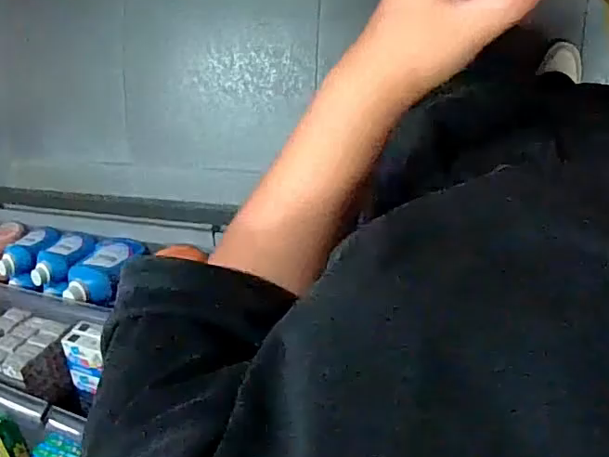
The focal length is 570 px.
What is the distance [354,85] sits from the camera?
11.53 inches

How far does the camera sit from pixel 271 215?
0.319 metres

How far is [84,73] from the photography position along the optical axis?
1668mm

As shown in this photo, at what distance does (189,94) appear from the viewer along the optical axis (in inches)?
58.79

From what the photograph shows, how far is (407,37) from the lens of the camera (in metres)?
0.269
